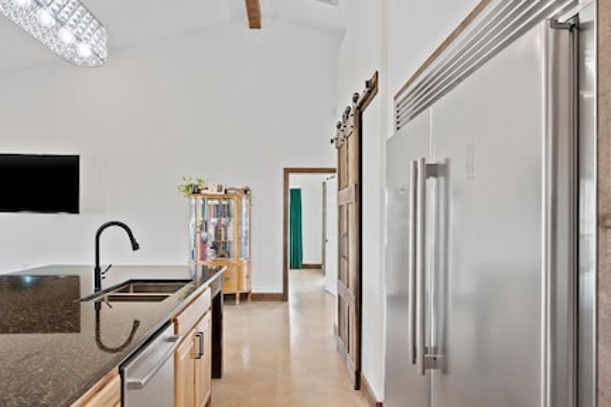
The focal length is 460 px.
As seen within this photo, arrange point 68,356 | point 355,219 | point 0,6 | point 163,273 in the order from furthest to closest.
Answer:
point 355,219
point 163,273
point 0,6
point 68,356

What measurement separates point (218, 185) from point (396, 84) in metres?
4.54

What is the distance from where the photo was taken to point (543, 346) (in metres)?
1.03

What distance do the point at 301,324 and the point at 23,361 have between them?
4.56m

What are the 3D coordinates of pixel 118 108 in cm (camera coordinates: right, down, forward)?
(-293, -148, 708)

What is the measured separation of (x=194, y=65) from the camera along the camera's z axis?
7168 millimetres

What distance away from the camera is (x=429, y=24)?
217 cm

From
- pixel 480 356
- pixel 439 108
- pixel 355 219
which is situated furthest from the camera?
pixel 355 219

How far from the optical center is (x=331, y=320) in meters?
5.71

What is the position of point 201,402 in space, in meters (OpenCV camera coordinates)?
(-0.59, 1.13, 2.51)

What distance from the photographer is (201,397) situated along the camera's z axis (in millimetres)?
2509

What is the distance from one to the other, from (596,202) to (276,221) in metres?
6.28

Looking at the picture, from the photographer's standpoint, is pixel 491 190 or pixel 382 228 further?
pixel 382 228

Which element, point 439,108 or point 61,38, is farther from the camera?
point 61,38

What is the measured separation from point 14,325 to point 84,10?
216cm

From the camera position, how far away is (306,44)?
7199mm

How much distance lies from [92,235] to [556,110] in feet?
23.2

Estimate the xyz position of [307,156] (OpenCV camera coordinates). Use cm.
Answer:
(2, -73, 719)

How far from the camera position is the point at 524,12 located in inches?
52.1

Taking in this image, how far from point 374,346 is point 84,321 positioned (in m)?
1.98

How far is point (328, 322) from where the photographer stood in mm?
5546

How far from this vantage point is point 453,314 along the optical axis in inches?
58.8

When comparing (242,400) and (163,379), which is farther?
(242,400)
